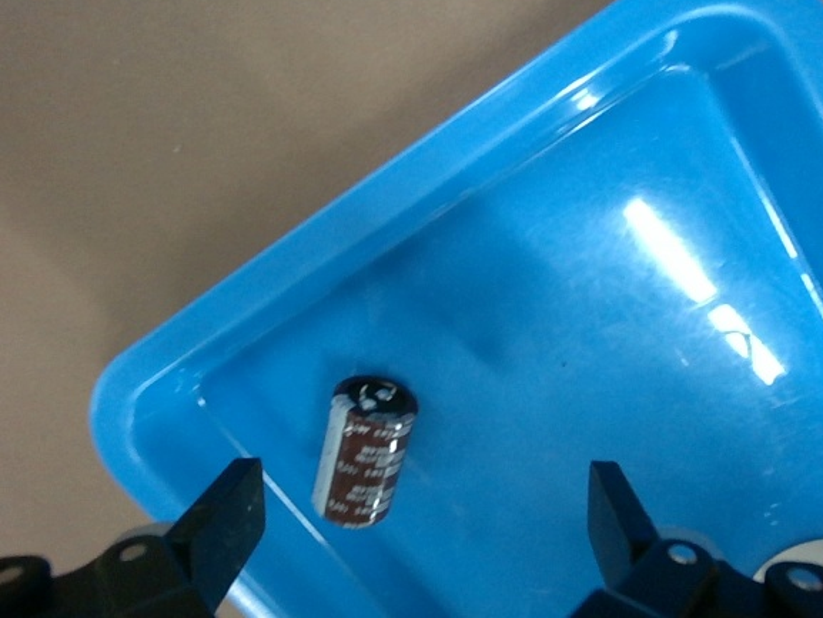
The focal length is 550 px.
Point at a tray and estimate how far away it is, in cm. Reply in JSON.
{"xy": [638, 261], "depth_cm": 19.0}
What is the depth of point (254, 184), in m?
0.190
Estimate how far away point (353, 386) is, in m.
0.199
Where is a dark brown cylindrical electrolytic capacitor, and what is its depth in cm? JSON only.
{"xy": [372, 410], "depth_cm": 18.7}
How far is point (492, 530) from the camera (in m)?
0.226
